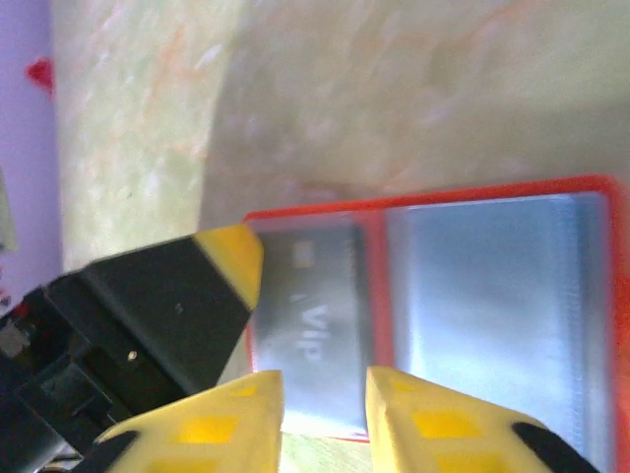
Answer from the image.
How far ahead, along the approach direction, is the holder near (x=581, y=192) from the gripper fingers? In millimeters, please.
42

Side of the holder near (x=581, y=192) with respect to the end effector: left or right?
right

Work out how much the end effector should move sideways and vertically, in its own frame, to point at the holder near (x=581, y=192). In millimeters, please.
right by 78, up by 36

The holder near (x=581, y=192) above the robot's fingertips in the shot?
yes

